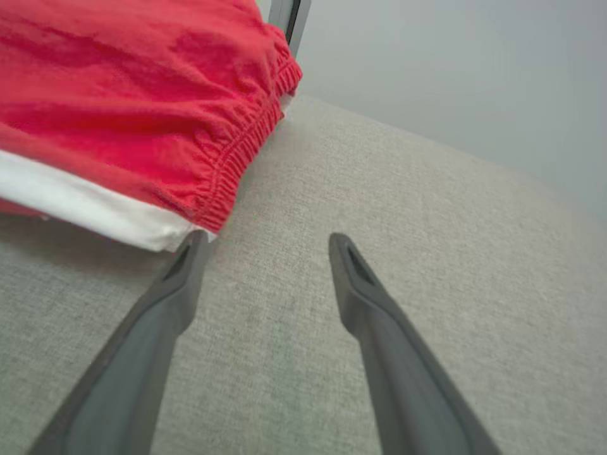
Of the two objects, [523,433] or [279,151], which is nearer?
[523,433]

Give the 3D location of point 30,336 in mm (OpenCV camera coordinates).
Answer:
(-102, 41, 103)

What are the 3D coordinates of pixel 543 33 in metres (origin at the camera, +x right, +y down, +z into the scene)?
(0.364, -0.294, 0.481)

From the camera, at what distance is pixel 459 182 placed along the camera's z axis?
0.933ft

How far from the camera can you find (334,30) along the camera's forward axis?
531 mm

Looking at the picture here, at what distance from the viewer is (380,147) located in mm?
286

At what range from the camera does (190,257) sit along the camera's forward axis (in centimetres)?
9.0

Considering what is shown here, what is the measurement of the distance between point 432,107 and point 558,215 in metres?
0.35

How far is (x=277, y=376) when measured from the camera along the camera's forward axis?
12.3 cm

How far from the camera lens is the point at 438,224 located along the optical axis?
22.6 centimetres

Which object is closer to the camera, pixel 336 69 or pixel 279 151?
pixel 279 151

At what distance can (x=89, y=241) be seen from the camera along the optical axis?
13.2 cm

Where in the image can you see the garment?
(121, 114)

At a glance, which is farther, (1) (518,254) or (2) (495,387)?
(1) (518,254)

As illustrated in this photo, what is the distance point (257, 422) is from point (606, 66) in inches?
27.13

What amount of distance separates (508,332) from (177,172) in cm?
19.1

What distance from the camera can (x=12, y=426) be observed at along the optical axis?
8.7 centimetres
